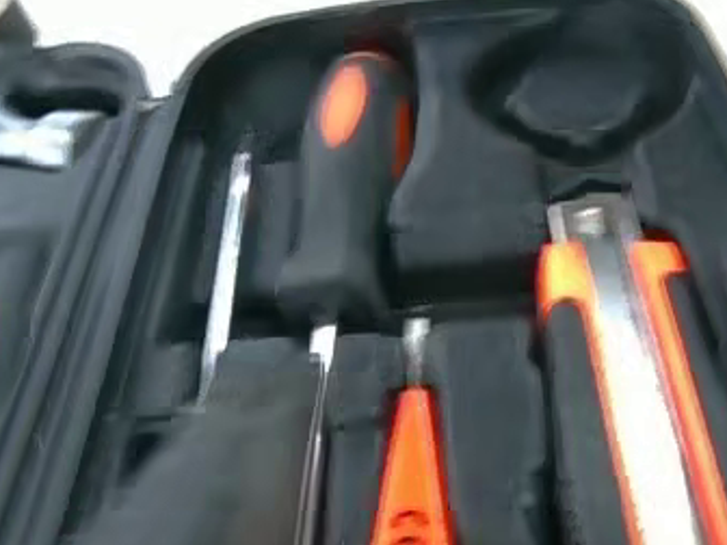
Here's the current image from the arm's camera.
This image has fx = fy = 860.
[request] Depth of pixel column 314, row 98 from the viewer, in millimetres?
[reply] 230
[request] Depth of pixel column 16, row 238 from the viewer, in millimetres?
[reply] 220
[request] Depth of pixel column 72, row 476 from the viewer, in millimetres?
[reply] 157
[request] Depth of pixel column 611, row 522 from the viewer, in millimetres?
[reply] 128
[request] Depth of pixel column 358, row 379 from the viewer, in millimetres?
[reply] 167
[request] Depth of pixel column 180, row 541 from the viewer, in millimetres?
[reply] 69
[request] Find the distance between pixel column 55, row 366 and the camera. [millimetres]
[reply] 177
[request] How far does pixel column 72, row 476 sit from pixel column 314, row 98, in millimetres?
[reply] 116
